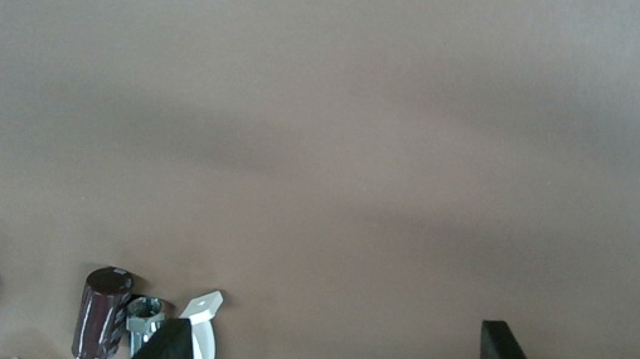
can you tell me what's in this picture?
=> a plain greyish-brown surface with a dark shiny cylinder, a silver metal fitting and a bent white piece grouped at the lower left, plus black gripper fingertips at the bottom edge.
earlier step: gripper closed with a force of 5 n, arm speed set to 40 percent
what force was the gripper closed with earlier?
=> it was closed with a force of 5 n.
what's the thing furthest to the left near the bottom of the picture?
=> it's a shiny dark brown cylinder.
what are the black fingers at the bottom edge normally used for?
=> they're gripper fingers, used for grabbing and holding things.
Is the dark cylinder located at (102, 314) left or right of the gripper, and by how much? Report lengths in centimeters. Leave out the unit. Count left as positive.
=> +16.6
